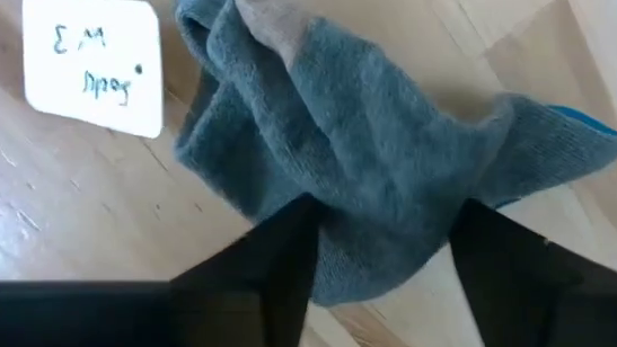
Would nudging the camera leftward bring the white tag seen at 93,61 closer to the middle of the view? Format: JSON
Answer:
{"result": "yes"}
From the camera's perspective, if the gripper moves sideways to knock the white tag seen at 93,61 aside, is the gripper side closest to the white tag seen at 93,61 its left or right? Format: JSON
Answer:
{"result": "left"}
